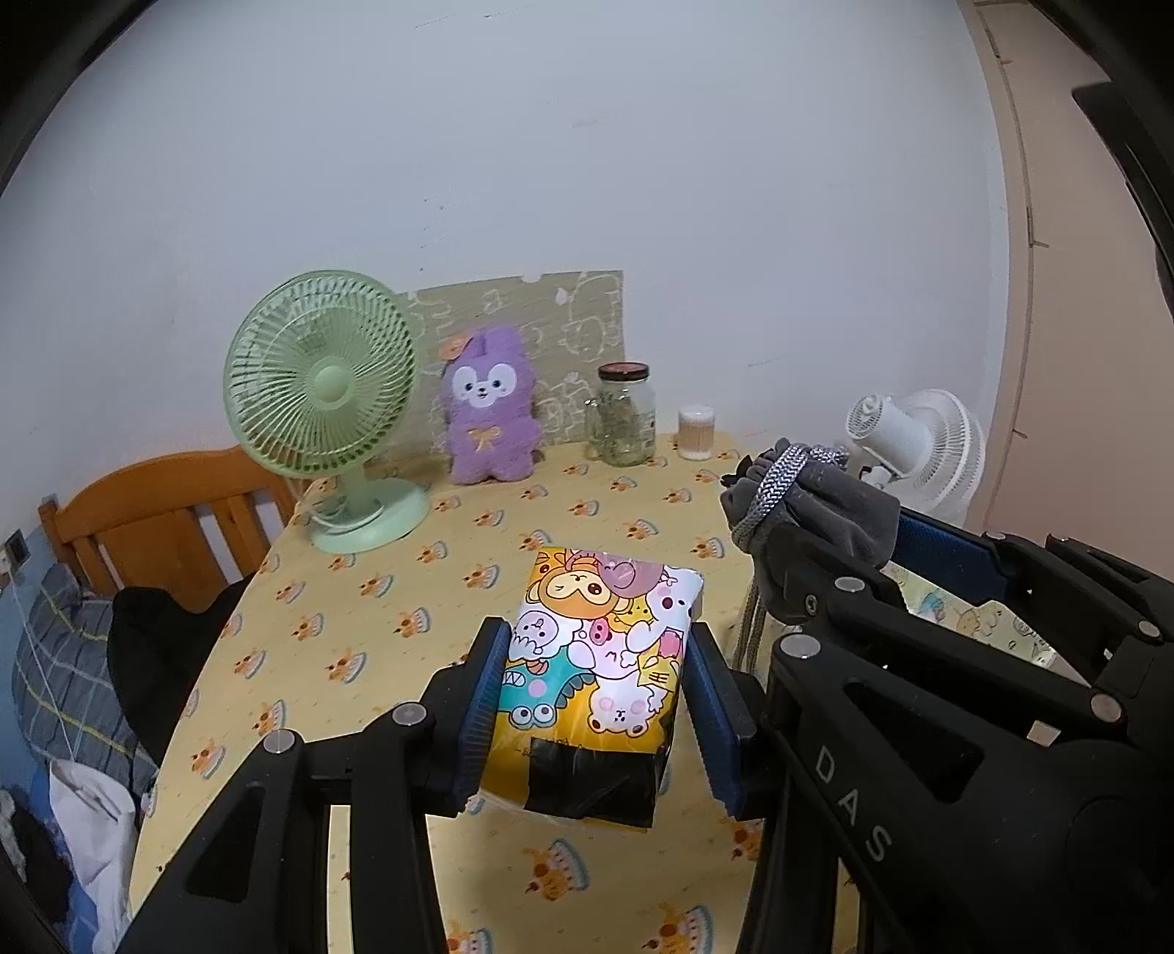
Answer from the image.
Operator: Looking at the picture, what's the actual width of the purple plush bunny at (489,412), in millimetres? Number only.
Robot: 122
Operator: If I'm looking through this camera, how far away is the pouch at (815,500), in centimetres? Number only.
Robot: 13
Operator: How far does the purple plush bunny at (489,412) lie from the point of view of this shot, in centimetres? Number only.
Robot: 59
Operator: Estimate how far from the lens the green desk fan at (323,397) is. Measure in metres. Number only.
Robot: 0.36
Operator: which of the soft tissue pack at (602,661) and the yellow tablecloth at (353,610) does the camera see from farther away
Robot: yellow tablecloth
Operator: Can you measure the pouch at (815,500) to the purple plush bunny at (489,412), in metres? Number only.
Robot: 0.52
